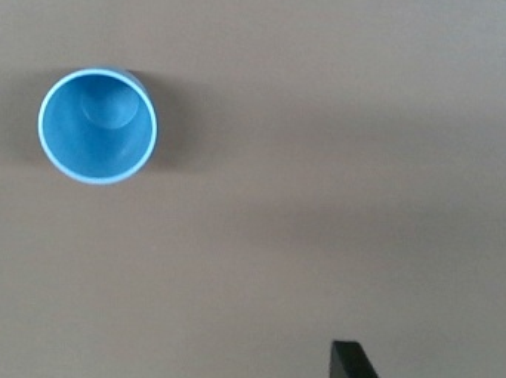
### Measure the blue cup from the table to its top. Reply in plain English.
It's 7.5 cm tall.

